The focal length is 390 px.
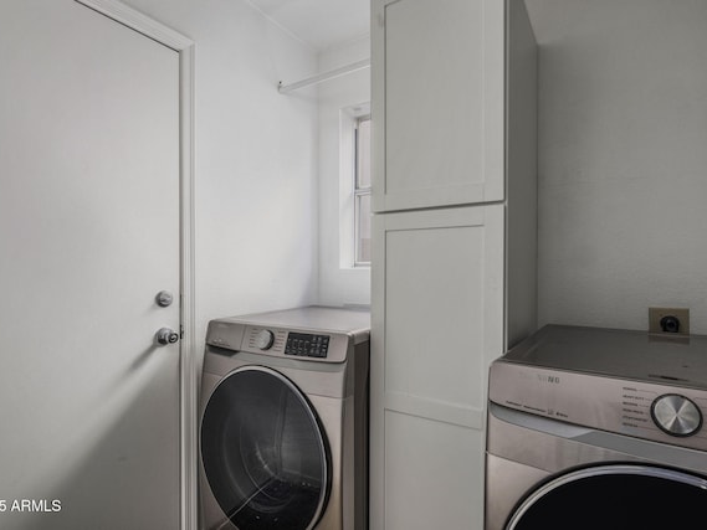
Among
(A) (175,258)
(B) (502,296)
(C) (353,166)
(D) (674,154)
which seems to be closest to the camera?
(B) (502,296)

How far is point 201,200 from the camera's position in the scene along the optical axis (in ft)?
5.67

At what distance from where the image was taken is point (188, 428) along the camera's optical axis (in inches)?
66.8

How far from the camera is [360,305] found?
2.17m

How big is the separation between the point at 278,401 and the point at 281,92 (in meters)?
1.57

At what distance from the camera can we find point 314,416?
1.30 metres

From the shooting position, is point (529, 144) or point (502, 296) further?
point (529, 144)

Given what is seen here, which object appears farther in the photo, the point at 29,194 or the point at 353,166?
the point at 353,166

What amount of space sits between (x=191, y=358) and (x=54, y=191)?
0.80m

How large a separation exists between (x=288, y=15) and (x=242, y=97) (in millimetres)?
526

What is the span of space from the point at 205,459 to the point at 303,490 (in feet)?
1.62

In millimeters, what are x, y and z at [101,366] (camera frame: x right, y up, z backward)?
(-888, -360, -1421)

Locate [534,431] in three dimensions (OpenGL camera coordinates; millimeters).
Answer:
(374, -342, -791)

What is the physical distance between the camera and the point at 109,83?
1424 mm

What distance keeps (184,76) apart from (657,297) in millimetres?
1990

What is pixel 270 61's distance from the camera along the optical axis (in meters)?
2.06

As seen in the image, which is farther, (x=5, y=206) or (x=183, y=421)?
(x=183, y=421)

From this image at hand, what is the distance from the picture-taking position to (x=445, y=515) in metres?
1.16

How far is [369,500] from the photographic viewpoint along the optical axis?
1.34 meters

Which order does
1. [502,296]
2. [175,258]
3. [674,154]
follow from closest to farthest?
[502,296] < [674,154] < [175,258]

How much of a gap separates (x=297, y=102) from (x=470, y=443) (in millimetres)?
1918

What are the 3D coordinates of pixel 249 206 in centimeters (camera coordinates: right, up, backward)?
(-51, 29, -195)

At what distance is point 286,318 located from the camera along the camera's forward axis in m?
1.74
